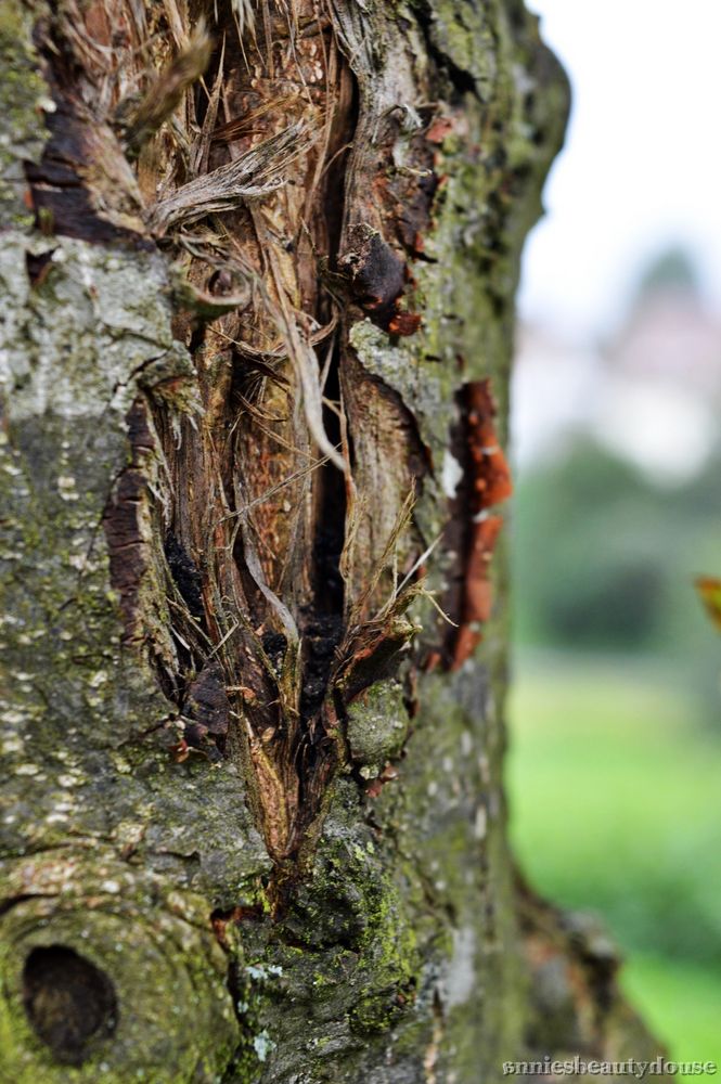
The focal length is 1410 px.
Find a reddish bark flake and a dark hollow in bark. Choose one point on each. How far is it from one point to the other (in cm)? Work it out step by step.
Reddish bark flake: pixel (478, 516), depth ≈ 49.6 cm
Dark hollow in bark: pixel (67, 1002), depth ≈ 38.3 cm
Offset in the image plane ≈ 18.1 cm
Depth offset = 49.6 − 38.3 = 11.3 cm
Straight-line distance = √(offset in the image plane² + depth offset²) = √(18.1² + 11.3²) = 21.3 cm
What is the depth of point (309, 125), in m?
0.43
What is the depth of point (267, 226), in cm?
42.9
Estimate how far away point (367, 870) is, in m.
0.43
